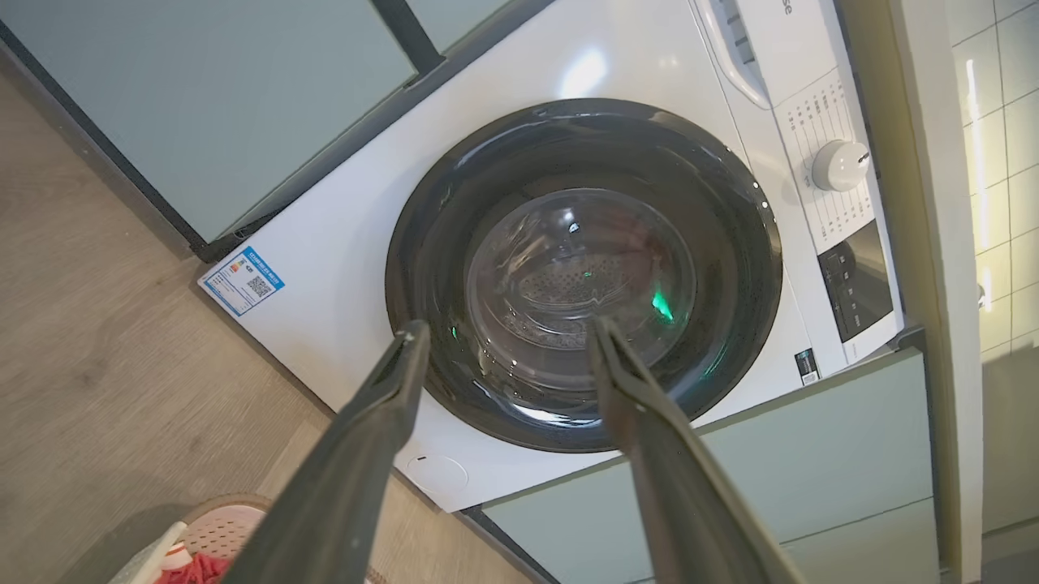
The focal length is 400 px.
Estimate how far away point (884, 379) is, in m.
0.58
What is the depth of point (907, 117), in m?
0.41
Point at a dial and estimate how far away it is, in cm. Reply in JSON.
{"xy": [839, 165], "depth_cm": 41.8}
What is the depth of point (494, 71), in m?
0.40
